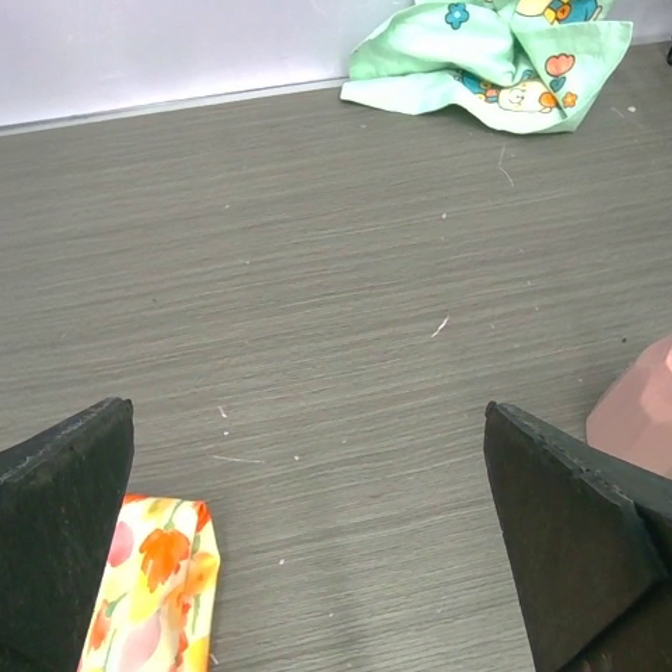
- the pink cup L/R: Right
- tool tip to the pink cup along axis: 4.4 in
